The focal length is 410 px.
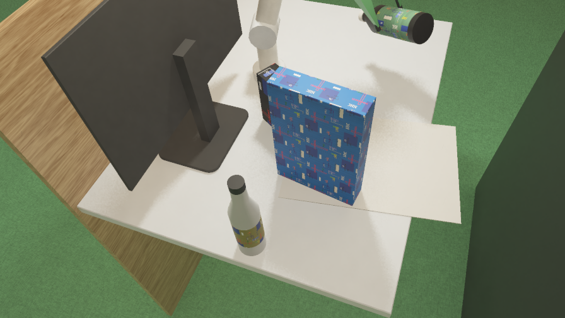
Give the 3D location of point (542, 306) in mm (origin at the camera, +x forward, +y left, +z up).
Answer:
(874, -558, -317)

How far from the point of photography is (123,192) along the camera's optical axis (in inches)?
38.19

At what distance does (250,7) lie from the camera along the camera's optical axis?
1.414 m

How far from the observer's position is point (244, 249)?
831mm

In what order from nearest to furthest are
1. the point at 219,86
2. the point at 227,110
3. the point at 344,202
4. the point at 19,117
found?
the point at 19,117, the point at 344,202, the point at 227,110, the point at 219,86

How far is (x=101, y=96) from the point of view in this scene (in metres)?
0.673

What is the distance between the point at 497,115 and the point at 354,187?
1622 millimetres

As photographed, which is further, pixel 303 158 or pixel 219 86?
pixel 219 86

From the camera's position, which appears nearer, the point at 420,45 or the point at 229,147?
the point at 229,147

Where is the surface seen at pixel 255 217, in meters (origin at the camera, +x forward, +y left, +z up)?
(0.748, 0.049, -0.107)

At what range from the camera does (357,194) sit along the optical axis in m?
0.911

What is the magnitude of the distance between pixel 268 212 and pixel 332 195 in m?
0.147

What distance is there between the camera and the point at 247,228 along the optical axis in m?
0.755

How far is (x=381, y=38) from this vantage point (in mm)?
1265

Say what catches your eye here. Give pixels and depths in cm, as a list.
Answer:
- box (320, 132): 77.1 cm
- monitor (151, 81): 79.0 cm
- bottle (401, 23): 93.8 cm

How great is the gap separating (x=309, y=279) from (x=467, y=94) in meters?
1.802

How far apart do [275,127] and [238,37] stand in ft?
1.267

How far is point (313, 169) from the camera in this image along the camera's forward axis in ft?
2.876
